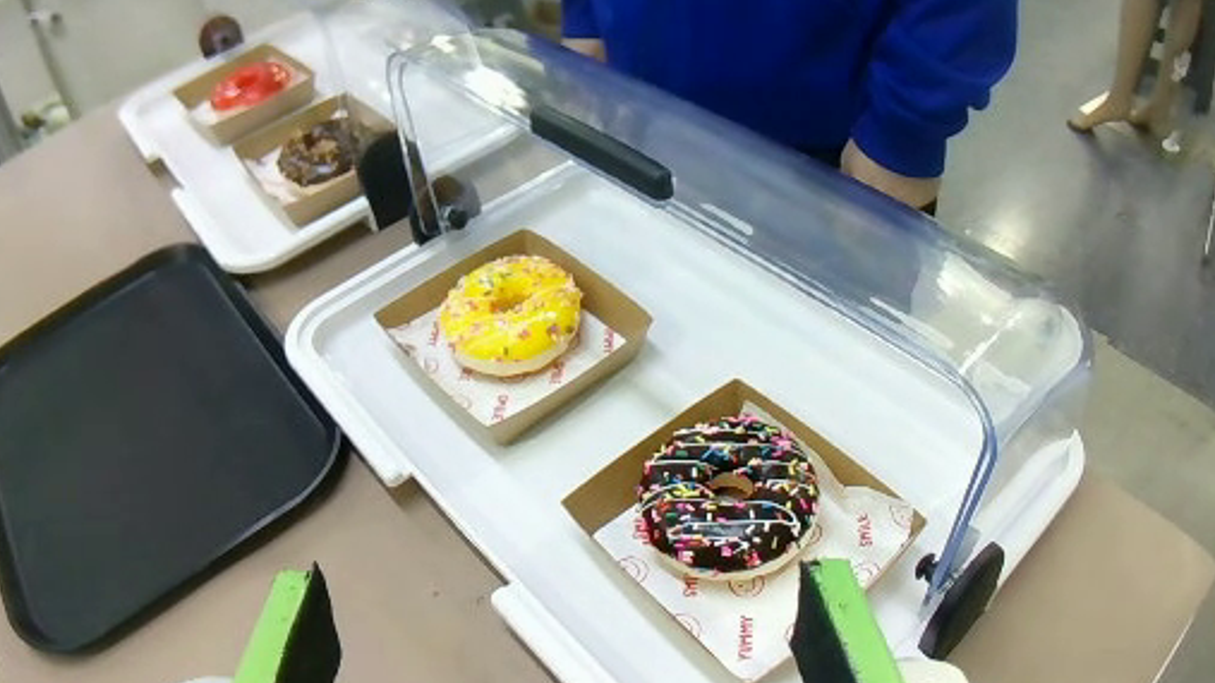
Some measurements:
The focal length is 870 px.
Input: Viewing this image upside down (turned, not mirrored), which side of the sprinkled chocolate donut at (744, 526) is the yellow donut at (509, 317) on, right or left?
Output: right
Input: Viewing this photo on a small screen that starts at the top and scrolls down, which of the sprinkled chocolate donut at (744, 526) or the yellow donut at (509, 317) comes into view last?
Output: the sprinkled chocolate donut
Input: A hand reaching in from which edge of the photo is less likely to knock the black tray at (147, 430), left or right?
Output: right
Input: Would the horizontal pixel coordinate of the centre be larger than that of the black tray at (147, 430)?
Output: yes
Input: If you trim the photo inward from its left edge, which gets cut off first, the yellow donut at (509, 317) or the sprinkled chocolate donut at (744, 526)?
Output: the yellow donut
